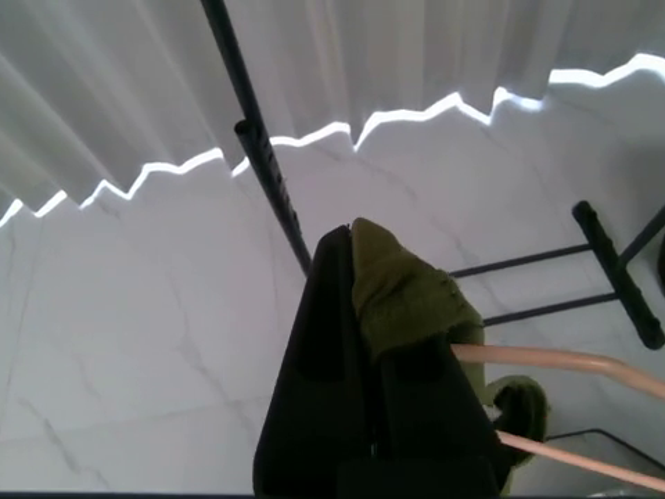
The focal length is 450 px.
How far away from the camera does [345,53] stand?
1230mm

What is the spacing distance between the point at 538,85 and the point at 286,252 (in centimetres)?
93.4

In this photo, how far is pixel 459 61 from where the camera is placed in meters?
1.347

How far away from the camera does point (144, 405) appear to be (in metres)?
1.141

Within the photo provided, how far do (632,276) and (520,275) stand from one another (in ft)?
0.878

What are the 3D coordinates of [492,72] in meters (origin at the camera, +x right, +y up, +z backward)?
(0.469, 0.519, -1.329)

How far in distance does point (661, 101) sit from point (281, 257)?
4.095ft

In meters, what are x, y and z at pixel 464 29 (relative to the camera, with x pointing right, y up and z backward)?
(0.367, 0.609, -1.253)

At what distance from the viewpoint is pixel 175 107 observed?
130.8 cm

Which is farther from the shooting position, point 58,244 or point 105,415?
point 58,244

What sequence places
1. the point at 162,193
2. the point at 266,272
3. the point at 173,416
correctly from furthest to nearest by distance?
1. the point at 162,193
2. the point at 266,272
3. the point at 173,416

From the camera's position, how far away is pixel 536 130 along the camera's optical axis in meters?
1.410

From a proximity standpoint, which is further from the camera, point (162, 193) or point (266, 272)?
point (162, 193)

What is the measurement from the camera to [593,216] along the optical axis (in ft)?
3.955

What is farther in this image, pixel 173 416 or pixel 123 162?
pixel 123 162

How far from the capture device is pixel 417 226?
1310 millimetres

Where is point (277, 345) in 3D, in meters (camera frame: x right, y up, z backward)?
(-0.142, -0.253, -1.170)

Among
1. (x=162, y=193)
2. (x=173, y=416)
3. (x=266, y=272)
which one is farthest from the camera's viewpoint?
(x=162, y=193)

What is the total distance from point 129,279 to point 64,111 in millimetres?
513

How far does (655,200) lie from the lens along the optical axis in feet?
4.097

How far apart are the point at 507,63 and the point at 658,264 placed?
2.270 feet

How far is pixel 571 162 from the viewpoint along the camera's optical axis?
1.341m

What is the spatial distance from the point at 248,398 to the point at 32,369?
656 mm
